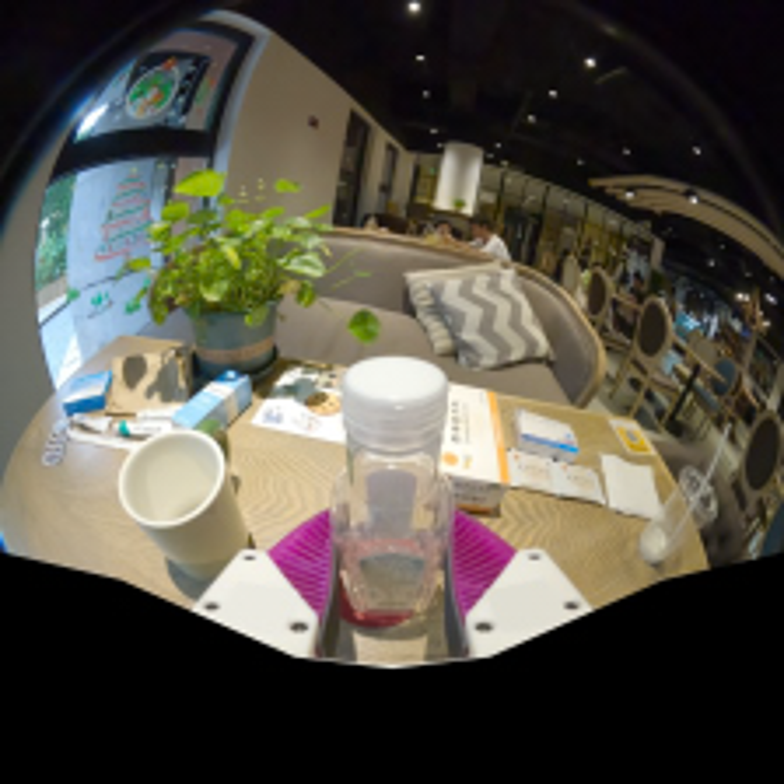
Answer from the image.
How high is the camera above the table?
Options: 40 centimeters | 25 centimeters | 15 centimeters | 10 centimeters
25 centimeters
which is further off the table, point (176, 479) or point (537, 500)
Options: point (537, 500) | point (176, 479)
point (176, 479)
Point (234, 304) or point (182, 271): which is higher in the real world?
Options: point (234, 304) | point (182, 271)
point (182, 271)
